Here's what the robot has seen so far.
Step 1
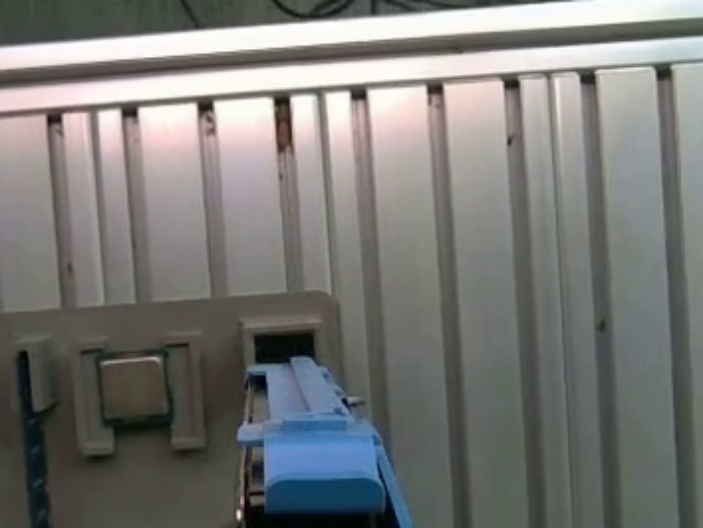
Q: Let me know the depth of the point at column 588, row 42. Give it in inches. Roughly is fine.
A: 17
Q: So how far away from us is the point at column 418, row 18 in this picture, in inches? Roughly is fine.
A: 17
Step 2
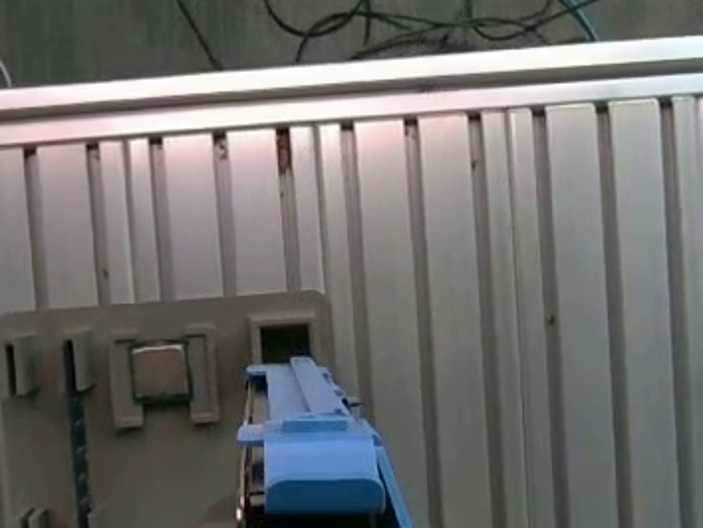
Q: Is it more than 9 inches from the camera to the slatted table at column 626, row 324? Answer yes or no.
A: Yes.
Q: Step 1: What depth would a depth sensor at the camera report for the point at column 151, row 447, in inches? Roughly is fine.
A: 16
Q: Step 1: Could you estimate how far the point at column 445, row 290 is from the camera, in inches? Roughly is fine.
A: 17
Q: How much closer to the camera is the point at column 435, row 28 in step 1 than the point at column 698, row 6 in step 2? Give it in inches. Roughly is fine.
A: 39
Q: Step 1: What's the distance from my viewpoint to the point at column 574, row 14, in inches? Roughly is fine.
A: 17
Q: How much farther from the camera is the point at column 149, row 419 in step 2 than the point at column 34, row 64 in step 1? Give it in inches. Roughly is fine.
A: 3
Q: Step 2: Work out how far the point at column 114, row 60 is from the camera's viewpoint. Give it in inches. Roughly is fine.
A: 52
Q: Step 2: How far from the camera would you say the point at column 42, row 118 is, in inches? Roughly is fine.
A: 19
